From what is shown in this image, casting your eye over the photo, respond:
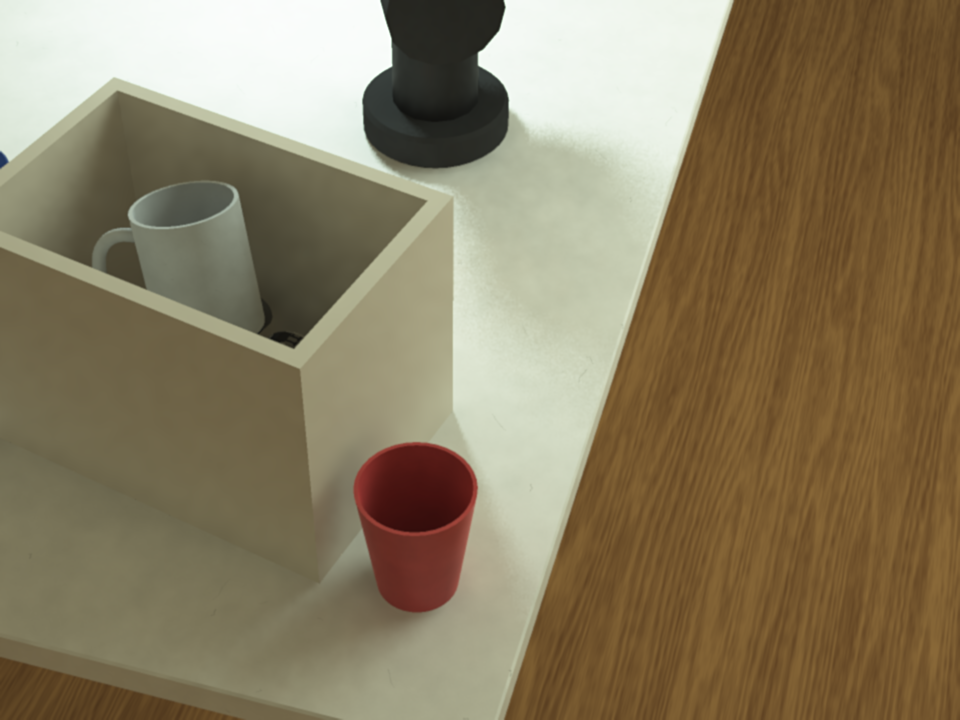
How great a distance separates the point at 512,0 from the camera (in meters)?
1.76

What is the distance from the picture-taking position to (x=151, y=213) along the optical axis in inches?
47.81

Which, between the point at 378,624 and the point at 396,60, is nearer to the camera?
the point at 378,624

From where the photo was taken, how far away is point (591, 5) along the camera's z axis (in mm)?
1757

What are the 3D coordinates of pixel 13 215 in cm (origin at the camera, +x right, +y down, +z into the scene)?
(-34.0, -10.5, 120.0)

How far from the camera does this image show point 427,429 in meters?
1.29

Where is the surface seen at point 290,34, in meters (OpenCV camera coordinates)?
(-0.197, -0.338, 1.711)

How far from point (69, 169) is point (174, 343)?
0.727 ft

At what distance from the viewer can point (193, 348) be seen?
1091 millimetres

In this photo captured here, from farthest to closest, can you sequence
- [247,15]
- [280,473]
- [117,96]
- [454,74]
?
[247,15] > [454,74] > [117,96] > [280,473]

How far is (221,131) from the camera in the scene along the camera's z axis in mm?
1232

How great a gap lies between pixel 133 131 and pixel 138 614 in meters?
0.38

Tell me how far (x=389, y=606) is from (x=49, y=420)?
297 millimetres

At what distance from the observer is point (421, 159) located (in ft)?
5.06

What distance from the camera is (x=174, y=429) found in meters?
1.17

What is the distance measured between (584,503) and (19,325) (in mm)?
1161

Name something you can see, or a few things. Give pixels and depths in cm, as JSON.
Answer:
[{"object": "cup", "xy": [416, 504], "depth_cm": 119.6}]

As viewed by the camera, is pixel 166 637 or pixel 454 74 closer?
pixel 166 637
